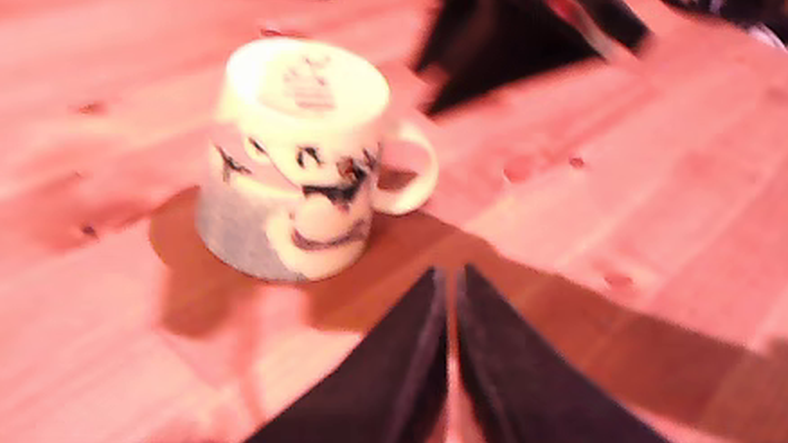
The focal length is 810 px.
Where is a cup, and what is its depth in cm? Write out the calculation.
Pixel: (292, 195)
Edges: (299, 280), (345, 50)
Apparent span = √((345 - 299)² + (280 - 50)²) = 235 px
Real span ≈ 10.8 cm
Depth = focal length · real span / apparent span = 810 · 10.8 / 235 = 37.2 cm
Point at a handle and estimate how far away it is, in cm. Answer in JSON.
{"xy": [400, 202], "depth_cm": 41.9}
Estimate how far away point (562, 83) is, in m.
0.597
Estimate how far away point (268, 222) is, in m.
0.344
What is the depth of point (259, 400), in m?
0.309
